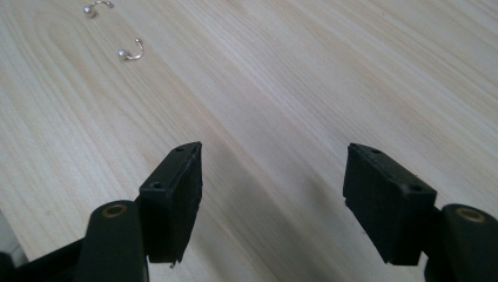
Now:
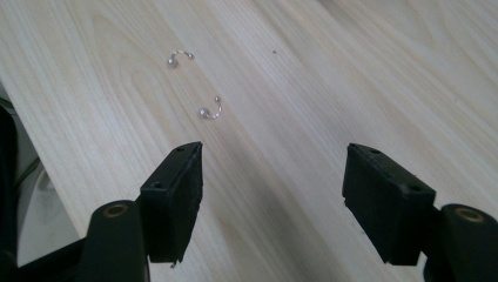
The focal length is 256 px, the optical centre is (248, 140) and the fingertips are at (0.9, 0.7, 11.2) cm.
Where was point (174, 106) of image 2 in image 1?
[94, 53]
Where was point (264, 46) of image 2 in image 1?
out of view
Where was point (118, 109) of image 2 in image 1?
[34, 63]
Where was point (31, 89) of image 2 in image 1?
out of view
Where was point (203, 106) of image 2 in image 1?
[123, 48]
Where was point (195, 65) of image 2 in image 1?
[115, 12]
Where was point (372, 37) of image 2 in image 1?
out of view
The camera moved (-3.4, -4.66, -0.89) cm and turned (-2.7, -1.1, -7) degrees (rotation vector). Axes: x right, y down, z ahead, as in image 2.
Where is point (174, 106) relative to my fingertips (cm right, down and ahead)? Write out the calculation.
In image 1: (94, 53)
Lens distortion: small
With the camera's turn undone = (94, 53) rotated by (2.7, 1.1, 7) degrees = (110, 22)
Disparity in y = 22 − 106 = -84 px
Pixels from centre = 22 − 140 = -118 px
Depth = (focal length × move down − pixels from centre × move ahead) ÷ disparity = (256 × (-4.66) − (-118) × (-0.89)) ÷ (-84) = (-1192.96 − 105.02) ÷ (-84) = -1297.98 ÷ (-84) = 15.5 cm
Right of the camera = (x − centre x) × depth ÷ focal length = (174 − 248) × 15.5 ÷ 256 = -4.5 cm
Down from the camera = (y − centre y) × depth ÷ focal length = (106 − 140) × 15.5 ÷ 256 = -2.1 cm
From the fingertips = (right, down, depth) − fingertips = (-4.5, -2.1, 15.5) − (0.9, 0.7, 11.2) = (-5.4, -2.8, 4.3) cm
If I closed now, would that point be between the fingertips? no
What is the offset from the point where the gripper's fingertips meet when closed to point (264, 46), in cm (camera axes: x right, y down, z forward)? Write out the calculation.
In image 1: out of view, so can't triangulate
Depth by eye ≈ 16.3 cm
Right of the camera = (x − centre x) × depth ÷ focal length = (264 − 248) × 16.3 ÷ 256 = 1.0 cm
Down from the camera = (y − centre y) × depth ÷ focal length = (46 − 140) × 16.3 ÷ 256 = -6.0 cm
From the fingertips = (right, down, depth) − fingertips = (1.0, -6.0, 16.3) − (0.9, 0.7, 11.2) = (0.1, -6.7, 5.1) cm
If I closed now, would that point be between the fingertips? no
